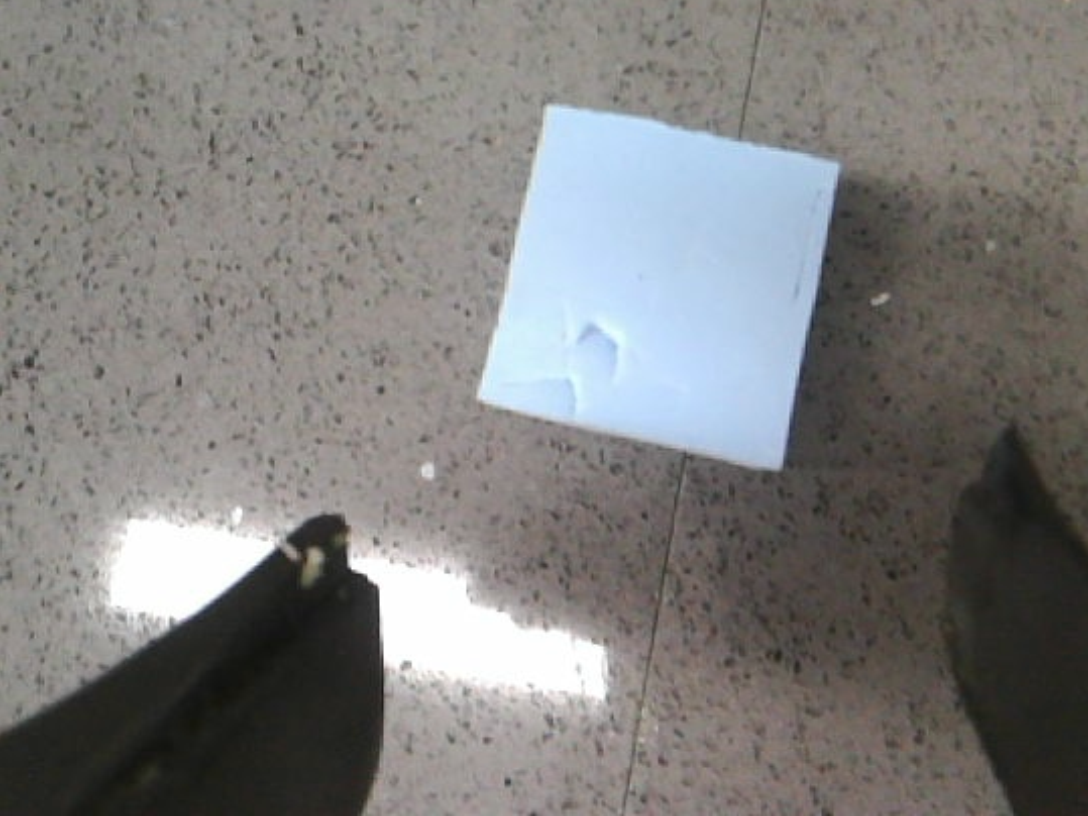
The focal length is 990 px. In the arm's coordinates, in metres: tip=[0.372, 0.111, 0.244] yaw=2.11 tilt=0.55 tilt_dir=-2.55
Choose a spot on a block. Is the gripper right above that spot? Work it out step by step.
Block: at (657, 301)
Going straight down, the gripper lands at: (676, 539)
Gap right in the image ≈ -0.002 m
Gap up in the image ≈ 0.048 m
Image right, in the arm's axes = (cos(yaw), sin(yaw)) = (cos(2.11), sin(2.11)) = (-0.513, 0.858)
Image up, in the arm's axes = (-sin(yaw), cos(yaw)) = (-0.858, -0.513)
Move = gap right × image right + gap up × image up = -0.002 × (-0.513, 0.858) + 0.048 × (-0.858, -0.513) = (-0.040, -0.026) m
New position = tip + move = (0.372, 0.111) + (-0.040, -0.026) = (0.332, 0.085) m
Distance to move = √((-0.040)² + (-0.026)²) = 0.048 m
Lined up (within 0.02 m)? 0.048 ≥ 0.02, so no
